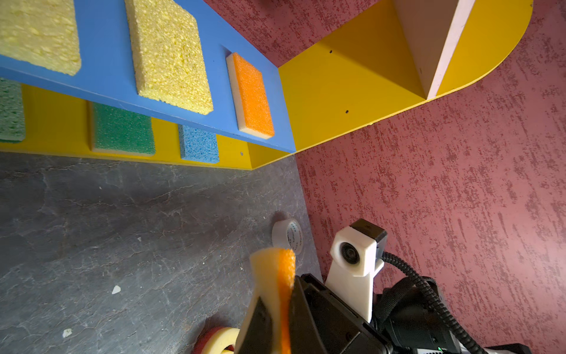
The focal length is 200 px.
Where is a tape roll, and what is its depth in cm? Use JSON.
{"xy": [286, 232], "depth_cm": 52.0}
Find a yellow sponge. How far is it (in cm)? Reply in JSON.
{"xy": [172, 80], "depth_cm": 20.1}
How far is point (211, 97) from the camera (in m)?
0.266
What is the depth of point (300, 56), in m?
0.453
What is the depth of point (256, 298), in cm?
8.0
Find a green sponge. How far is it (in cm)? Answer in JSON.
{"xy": [121, 129], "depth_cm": 26.7}
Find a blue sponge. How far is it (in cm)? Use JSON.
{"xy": [199, 144], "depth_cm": 37.7}
